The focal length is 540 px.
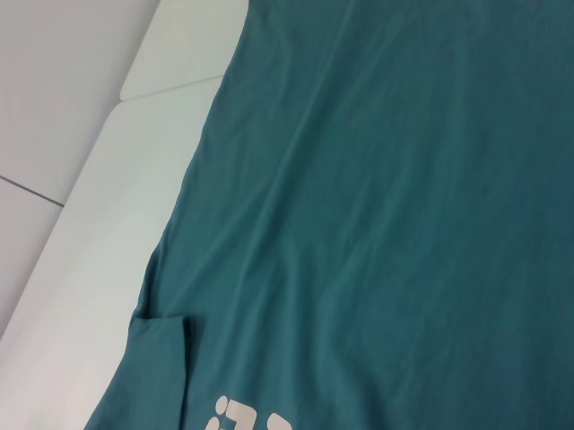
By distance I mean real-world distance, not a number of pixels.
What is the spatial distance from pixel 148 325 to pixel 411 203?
271 millimetres

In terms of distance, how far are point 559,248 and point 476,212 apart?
5.4cm

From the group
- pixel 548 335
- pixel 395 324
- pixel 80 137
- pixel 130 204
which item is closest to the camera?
pixel 548 335

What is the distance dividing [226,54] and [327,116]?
252mm

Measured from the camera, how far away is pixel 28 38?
0.800 meters

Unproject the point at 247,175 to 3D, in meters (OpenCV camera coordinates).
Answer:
(-0.042, -0.040, 0.510)

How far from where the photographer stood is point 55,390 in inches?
23.84

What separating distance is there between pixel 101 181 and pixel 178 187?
216 millimetres

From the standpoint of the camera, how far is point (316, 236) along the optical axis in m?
0.400

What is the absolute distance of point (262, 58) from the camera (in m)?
0.582

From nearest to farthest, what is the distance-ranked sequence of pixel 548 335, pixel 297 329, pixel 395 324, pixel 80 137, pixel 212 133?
1. pixel 548 335
2. pixel 395 324
3. pixel 297 329
4. pixel 212 133
5. pixel 80 137

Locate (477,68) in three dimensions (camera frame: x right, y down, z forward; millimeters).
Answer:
(126, -102, 373)

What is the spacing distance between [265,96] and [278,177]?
12.7 centimetres

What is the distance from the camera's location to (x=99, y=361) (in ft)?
1.855

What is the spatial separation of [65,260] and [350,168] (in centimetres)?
48.9

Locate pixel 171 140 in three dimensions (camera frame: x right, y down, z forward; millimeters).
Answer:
(-147, -95, 664)

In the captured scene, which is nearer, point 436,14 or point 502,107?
point 502,107

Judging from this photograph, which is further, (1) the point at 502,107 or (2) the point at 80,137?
(2) the point at 80,137

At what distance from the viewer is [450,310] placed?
0.309 meters

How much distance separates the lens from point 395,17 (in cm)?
45.9

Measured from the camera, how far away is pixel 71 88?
839 mm

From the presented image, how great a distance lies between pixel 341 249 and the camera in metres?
0.386

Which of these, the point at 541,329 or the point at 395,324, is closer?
the point at 541,329
